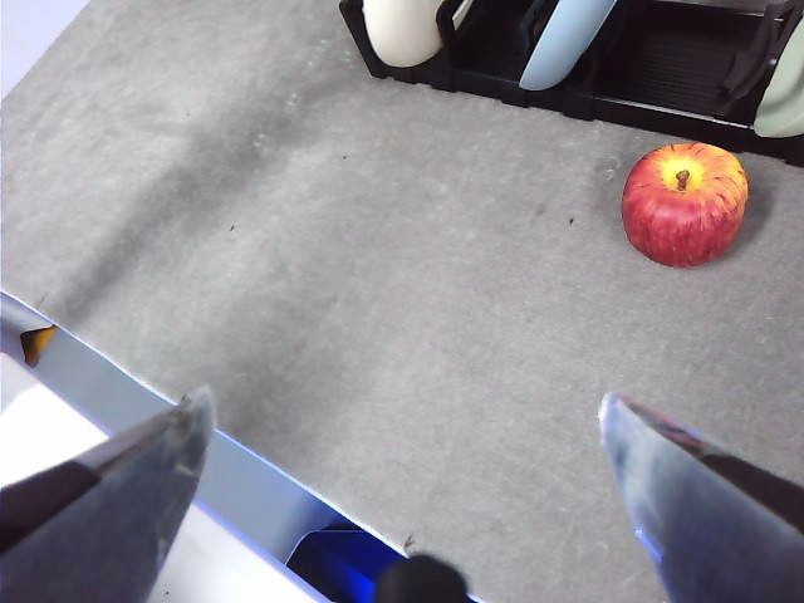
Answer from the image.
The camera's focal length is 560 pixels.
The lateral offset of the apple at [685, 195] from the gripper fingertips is 15.8 centimeters to the right.
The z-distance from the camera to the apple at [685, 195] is 32.8 centimeters.
